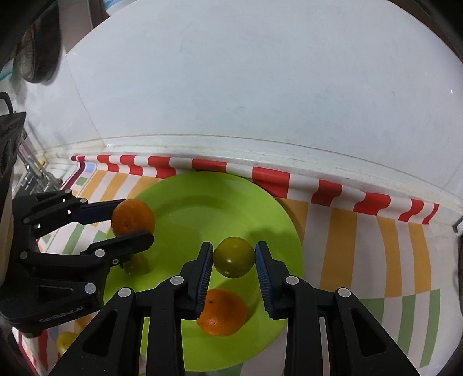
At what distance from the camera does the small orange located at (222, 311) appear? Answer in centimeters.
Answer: 11 cm
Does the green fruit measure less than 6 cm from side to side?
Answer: yes
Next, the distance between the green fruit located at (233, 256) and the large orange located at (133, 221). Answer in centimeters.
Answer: 8 cm
